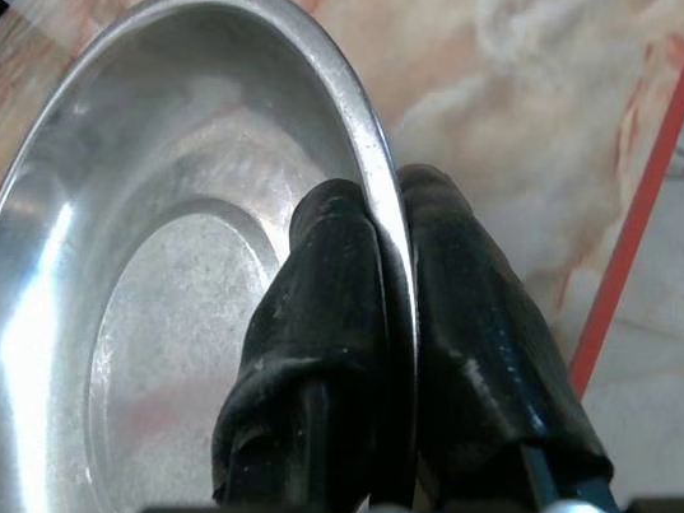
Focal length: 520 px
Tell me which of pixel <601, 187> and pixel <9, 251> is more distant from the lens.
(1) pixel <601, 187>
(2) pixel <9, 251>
(2) pixel <9, 251>
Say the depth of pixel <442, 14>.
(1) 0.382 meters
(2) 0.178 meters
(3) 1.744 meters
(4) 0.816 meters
(2) 0.178 meters
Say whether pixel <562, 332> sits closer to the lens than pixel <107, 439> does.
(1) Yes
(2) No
(1) Yes
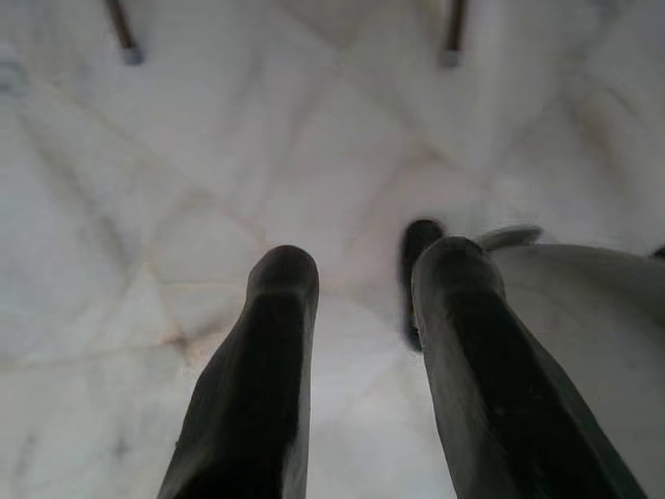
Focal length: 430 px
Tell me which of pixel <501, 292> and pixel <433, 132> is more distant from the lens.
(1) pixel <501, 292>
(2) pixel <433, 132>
(2) pixel <433, 132>
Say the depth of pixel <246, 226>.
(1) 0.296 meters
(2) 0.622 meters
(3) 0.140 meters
(2) 0.622 meters
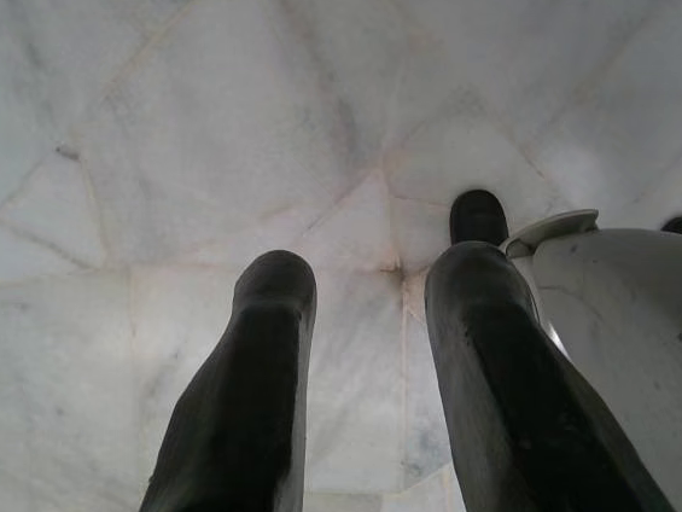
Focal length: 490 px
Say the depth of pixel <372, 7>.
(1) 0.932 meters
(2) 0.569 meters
(2) 0.569 meters
